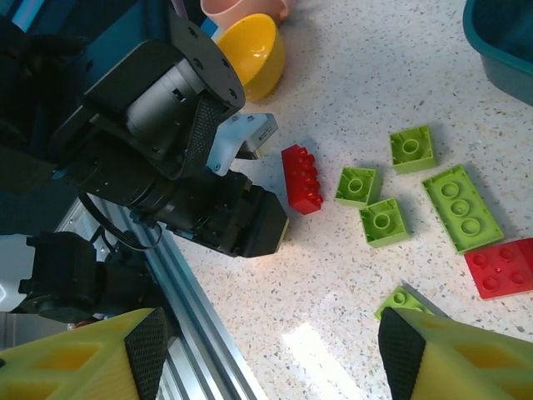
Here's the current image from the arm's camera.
- If we cropped this photo down to only its left half, would the small green brick seen at (411, 146) still be in it?
A) yes
B) no
- B
- If an editor dragged the two together until they overlapped, respecting occlusion by depth, which of the pink cup or the small green brick seen at (411, 146) would get covered?
A) the small green brick
B) the pink cup
- B
- Suppose the pink cup gets carried past the small green brick seen at (411, 146) to its far side. Would it go right or left across the image?
A) right
B) left
- A
- Which of right or left would make the claim 'the pink cup isn't on the gripper's ___' a lie, judging by the camera view?
A) right
B) left
- B
- Suppose a radar at the camera lens pinged once. Would the echo off the small green brick seen at (411, 146) arrive before the echo off the pink cup?
A) yes
B) no
- A
